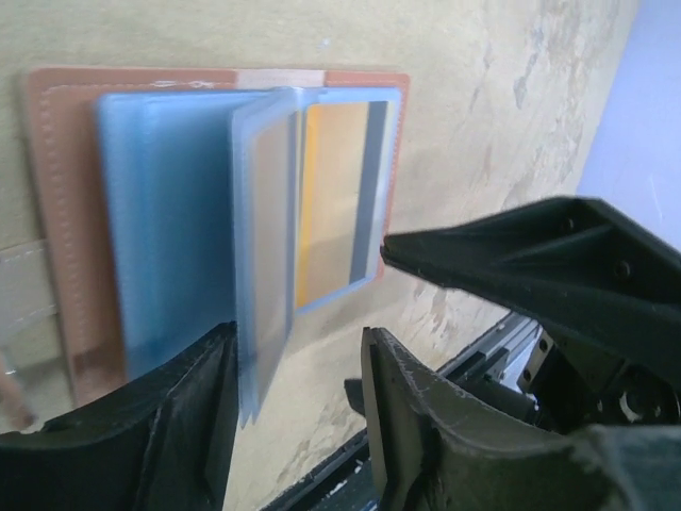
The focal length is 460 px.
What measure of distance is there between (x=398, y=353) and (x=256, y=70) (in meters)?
0.102

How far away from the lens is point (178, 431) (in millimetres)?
81

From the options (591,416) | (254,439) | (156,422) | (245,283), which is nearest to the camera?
(156,422)

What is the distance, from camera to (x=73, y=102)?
0.110 m

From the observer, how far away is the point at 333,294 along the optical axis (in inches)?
9.11

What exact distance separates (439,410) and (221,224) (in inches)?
3.96

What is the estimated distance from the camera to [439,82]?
25.0cm

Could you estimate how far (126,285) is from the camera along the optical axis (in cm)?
13.2

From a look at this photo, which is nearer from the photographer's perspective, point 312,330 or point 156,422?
point 156,422

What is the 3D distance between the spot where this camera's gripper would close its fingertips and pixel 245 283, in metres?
0.025

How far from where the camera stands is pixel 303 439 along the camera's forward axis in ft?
0.872

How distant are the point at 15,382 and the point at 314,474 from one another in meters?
0.214

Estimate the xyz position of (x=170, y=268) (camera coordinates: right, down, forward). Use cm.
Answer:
(-5.4, 0.4, 14.3)

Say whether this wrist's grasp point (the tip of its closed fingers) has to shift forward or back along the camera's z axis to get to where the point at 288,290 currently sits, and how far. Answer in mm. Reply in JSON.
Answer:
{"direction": "forward", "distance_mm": 43}

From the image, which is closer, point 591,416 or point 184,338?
point 184,338

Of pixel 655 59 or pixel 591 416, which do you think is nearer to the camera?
pixel 591 416

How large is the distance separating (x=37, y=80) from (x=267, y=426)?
0.183m

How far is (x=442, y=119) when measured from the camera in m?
0.266

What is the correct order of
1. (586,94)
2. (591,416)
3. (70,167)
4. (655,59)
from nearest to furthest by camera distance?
1. (70,167)
2. (591,416)
3. (586,94)
4. (655,59)

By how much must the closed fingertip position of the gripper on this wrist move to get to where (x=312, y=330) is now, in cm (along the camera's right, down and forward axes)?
(-0.2, 1.3, 8.5)

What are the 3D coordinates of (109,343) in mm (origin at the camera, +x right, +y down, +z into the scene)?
(-73, 27, 141)

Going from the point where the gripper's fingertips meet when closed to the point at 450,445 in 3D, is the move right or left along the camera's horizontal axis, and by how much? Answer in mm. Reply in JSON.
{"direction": "right", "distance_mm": 26}

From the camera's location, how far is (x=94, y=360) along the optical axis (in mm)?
138

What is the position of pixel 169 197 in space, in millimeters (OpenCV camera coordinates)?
(-51, -17, 134)

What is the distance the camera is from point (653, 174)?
642 millimetres

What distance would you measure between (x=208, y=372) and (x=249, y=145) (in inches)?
2.57

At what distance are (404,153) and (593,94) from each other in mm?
415
